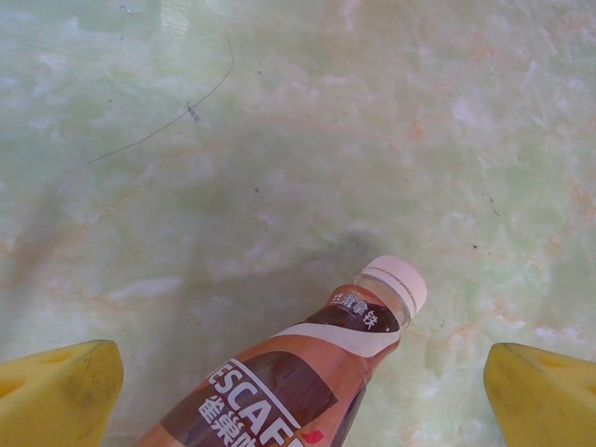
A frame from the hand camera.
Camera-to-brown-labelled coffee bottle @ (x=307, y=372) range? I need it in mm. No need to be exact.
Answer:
131 millimeters
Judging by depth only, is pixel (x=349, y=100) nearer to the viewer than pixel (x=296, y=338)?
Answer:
no
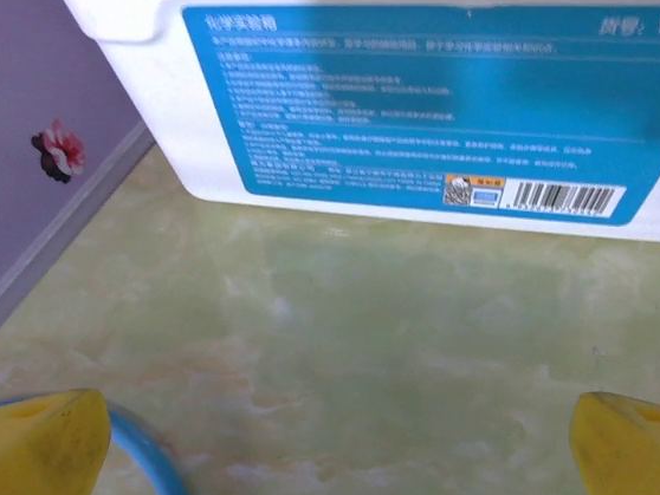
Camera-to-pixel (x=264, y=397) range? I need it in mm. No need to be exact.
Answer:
193 millimeters
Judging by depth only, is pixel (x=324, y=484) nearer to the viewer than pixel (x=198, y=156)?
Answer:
yes
